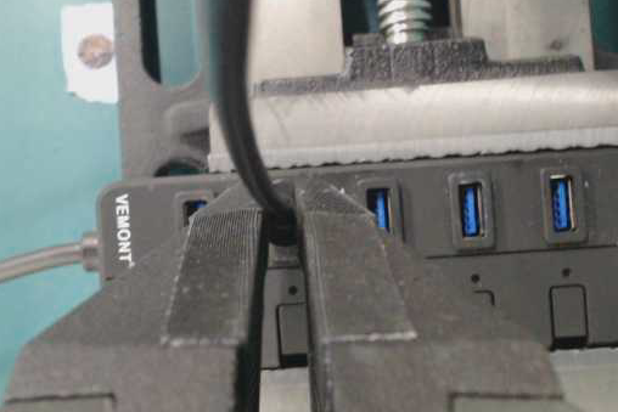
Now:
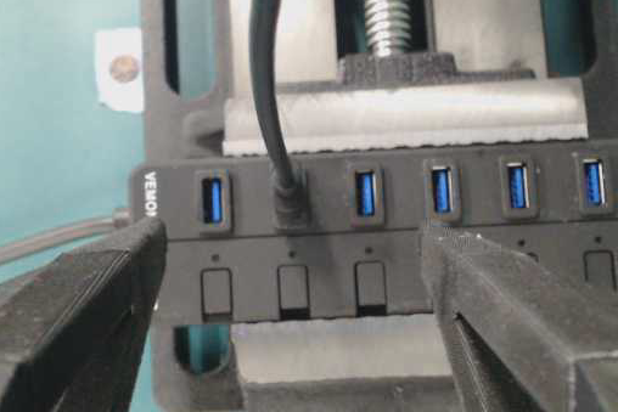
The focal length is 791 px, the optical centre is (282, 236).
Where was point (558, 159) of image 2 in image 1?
[612, 170]
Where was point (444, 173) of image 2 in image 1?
[473, 188]
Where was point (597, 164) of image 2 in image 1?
out of view
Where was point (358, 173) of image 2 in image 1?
[370, 190]
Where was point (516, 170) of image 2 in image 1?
[560, 184]
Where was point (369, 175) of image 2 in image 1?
[383, 193]
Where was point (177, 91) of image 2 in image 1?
[156, 79]
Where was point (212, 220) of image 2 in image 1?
hidden
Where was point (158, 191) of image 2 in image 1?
[132, 217]
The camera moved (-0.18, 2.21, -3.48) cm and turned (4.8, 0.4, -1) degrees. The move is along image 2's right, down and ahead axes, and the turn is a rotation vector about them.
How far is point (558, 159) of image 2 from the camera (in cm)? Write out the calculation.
Match in image 1: (612, 170)
Lens distortion: small
Corrected for the turn = (612, 170) rotated by (-4.8, -0.4, 1) degrees = (605, 242)
Shift in y = 242 - 159 = 83 px
Pixels from centre = 242 - 236 = 6 px
Depth = (focal length * move down - pixels from centre * move ahead) / shift = (791 * 2.21 - 6 * (-3.48)) / 83 = (1748.11 - (-20.88)) / 83 = 1768.99 / 83 = 21.3 cm
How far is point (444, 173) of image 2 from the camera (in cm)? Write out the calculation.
Match in image 1: (473, 188)
Lens distortion: small
Corrected for the turn = (473, 188) rotated by (-4.8, -0.4, 1) degrees = (467, 258)
Shift in y = 258 - 173 = 85 px
Pixels from centre = 258 - 236 = 22 px
Depth = (focal length * move down - pixels from centre * move ahead) / shift = (791 * 2.21 - 22 * (-3.48)) / 85 = (1748.11 - (-76.56)) / 85 = 1824.67 / 85 = 21.5 cm
